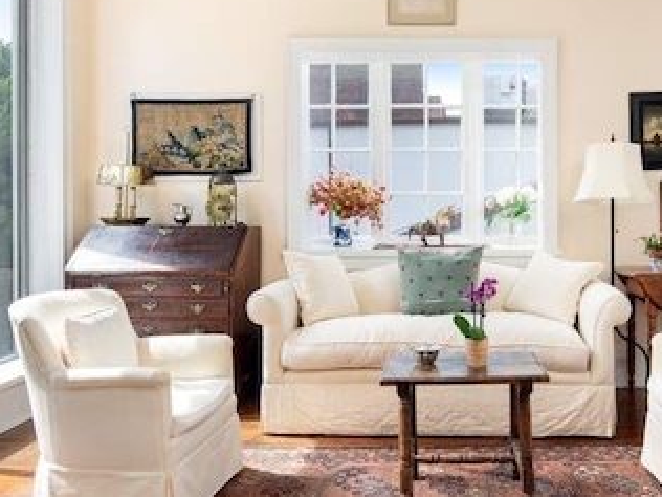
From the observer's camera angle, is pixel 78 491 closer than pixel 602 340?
Yes

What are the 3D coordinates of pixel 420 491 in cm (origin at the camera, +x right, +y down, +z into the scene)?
(36, 97, 282)

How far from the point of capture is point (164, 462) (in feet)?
8.26

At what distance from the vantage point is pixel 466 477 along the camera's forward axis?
2.92 m

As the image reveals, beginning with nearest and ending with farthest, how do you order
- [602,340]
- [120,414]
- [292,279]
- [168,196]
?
[120,414]
[602,340]
[292,279]
[168,196]

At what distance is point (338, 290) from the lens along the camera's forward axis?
12.8ft

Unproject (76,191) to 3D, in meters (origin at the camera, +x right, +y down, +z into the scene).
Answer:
(-1.51, -0.35, 4.56)

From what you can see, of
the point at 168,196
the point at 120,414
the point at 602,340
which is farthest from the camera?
the point at 168,196

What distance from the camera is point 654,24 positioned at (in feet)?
13.4

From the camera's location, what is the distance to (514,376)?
8.23 ft

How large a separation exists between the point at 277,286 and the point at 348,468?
106 cm

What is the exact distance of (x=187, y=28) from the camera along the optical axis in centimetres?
456

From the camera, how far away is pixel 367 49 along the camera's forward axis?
4.37 meters

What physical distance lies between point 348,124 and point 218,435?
2263 millimetres

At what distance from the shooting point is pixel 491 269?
409 cm

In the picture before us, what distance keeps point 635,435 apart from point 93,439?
243cm

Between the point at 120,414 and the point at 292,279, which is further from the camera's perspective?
the point at 292,279

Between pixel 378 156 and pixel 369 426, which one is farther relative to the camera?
pixel 378 156

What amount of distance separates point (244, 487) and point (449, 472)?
33.3 inches

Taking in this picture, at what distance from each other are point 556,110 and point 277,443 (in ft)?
8.30

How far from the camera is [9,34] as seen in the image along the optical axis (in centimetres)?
419

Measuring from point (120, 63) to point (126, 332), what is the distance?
2.25 m

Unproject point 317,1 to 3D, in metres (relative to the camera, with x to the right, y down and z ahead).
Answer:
(-0.07, -1.56, 4.42)
